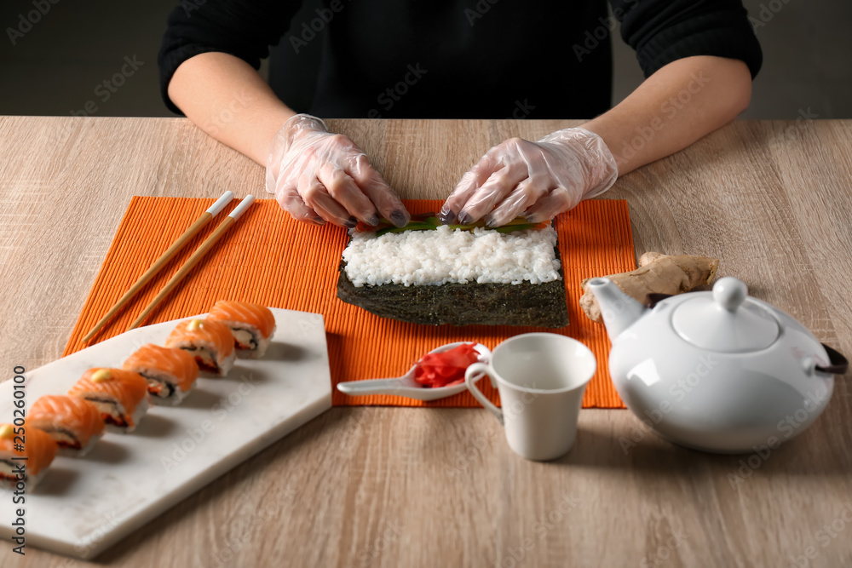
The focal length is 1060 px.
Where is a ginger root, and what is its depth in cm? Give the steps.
Pixel: (655, 279)
Edge pixels: (580, 301), (718, 261)
Apparent size = √((718 - 580)² + (301 - 261)²) = 144 px
Actual size ≈ 12.6 cm
Depth = focal length · actual size / apparent size = 1060 · 12.6 / 144 = 92.8 cm
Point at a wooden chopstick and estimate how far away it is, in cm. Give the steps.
Pixel: (163, 261)
Edge pixels: (83, 341), (231, 192)
Apparent size = √((231 - 83)² + (341 - 192)²) = 210 px
Actual size ≈ 20.3 cm
Depth = focal length · actual size / apparent size = 1060 · 20.3 / 210 = 102.5 cm
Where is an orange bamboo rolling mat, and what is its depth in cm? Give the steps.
Pixel: (310, 286)
Edge pixels: (101, 269), (630, 269)
Apparent size = 630 - 101 = 529 px
Actual size ≈ 49.6 cm
Depth = focal length · actual size / apparent size = 1060 · 49.6 / 529 = 99.4 cm
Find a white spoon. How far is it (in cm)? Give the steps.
Pixel: (409, 382)
Edge pixels: (337, 389), (489, 358)
Apparent size = √((489 - 337)² + (389 - 358)²) = 155 px
Actual size ≈ 12.4 cm
Depth = focal length · actual size / apparent size = 1060 · 12.4 / 155 = 84.8 cm
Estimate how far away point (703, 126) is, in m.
1.156
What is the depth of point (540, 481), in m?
0.794
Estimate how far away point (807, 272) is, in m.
0.970
